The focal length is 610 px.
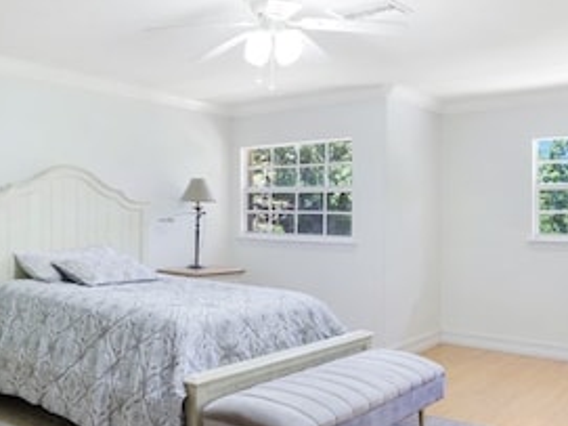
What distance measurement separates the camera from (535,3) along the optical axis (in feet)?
10.5

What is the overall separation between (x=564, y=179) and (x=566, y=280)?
0.85m

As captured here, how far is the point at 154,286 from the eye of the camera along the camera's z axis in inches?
160

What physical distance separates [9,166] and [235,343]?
2.31m

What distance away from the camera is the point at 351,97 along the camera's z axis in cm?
536

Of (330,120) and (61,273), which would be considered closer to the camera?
(61,273)

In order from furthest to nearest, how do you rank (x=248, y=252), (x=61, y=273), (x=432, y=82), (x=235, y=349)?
(x=248, y=252) > (x=432, y=82) > (x=61, y=273) > (x=235, y=349)

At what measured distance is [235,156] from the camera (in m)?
6.21

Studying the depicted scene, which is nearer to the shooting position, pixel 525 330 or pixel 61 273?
pixel 61 273

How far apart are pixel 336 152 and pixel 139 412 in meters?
3.37

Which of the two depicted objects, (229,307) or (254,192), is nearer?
(229,307)

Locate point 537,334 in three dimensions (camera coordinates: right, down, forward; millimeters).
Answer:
(2143, 1050, 5499)

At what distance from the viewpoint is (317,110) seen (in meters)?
5.63

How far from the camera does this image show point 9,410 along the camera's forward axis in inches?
143

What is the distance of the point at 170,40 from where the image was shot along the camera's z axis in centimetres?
376

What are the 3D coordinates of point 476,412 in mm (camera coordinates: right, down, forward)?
(1175, 1241, 3926)

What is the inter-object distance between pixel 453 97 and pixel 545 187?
111 cm

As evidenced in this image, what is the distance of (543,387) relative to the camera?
4530 millimetres

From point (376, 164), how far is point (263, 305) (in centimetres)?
214

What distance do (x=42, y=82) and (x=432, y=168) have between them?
3.54m

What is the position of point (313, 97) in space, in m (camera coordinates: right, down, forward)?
(0.24, -1.03, 5.58)

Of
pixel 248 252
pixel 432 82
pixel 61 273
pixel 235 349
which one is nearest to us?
pixel 235 349

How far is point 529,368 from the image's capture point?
5.05m
